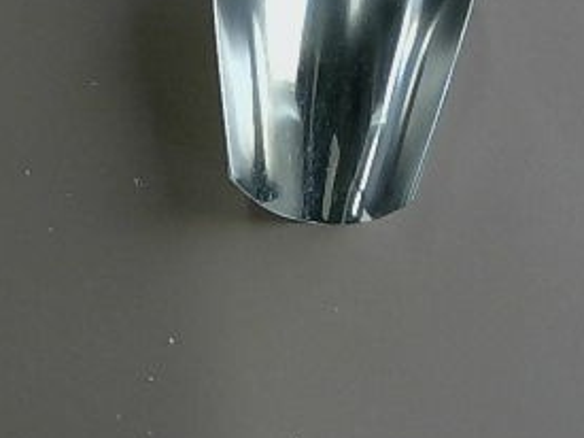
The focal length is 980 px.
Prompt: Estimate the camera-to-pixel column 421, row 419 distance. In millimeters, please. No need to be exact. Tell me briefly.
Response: Pixel column 421, row 419 is at a depth of 386 mm.

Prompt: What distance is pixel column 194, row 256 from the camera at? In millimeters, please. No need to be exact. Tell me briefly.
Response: From the viewpoint of this photo, pixel column 194, row 256 is 393 mm away.

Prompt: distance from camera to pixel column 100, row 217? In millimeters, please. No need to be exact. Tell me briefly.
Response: The camera is separated from pixel column 100, row 217 by 396 mm.

